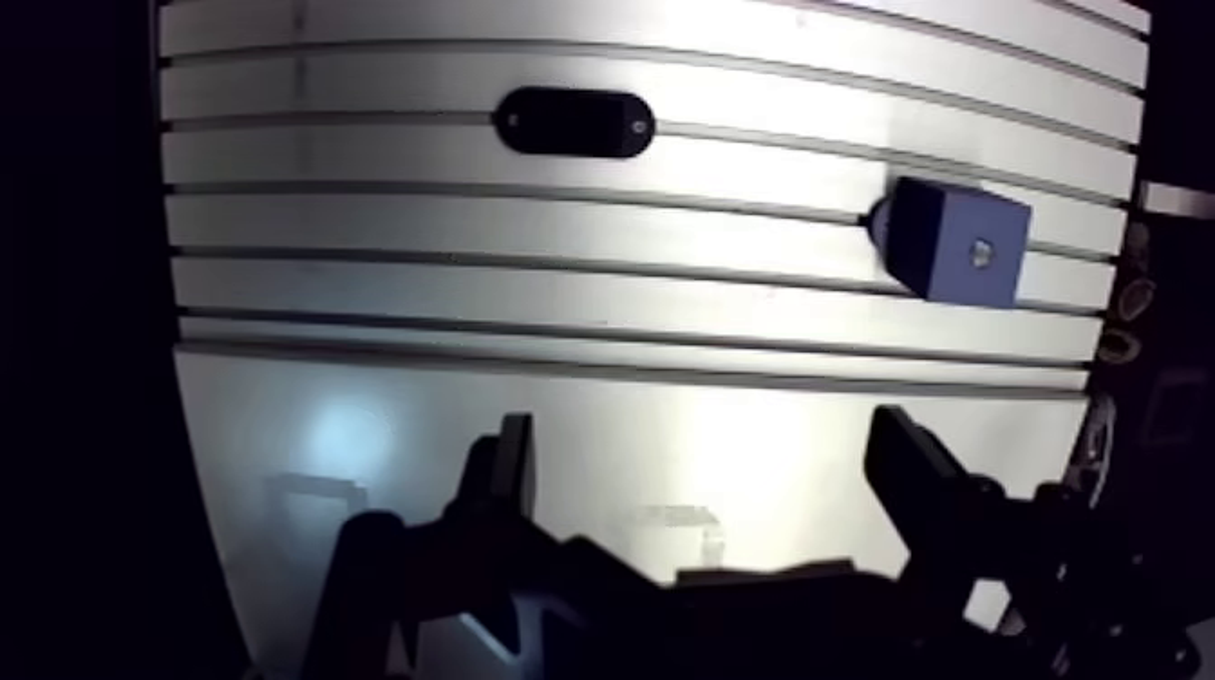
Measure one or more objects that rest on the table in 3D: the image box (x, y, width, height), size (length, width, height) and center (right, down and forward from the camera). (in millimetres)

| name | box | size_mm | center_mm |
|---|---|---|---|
| blue box | [870, 177, 161, 130] | [93, 76, 69] | [238, -72, 443] |

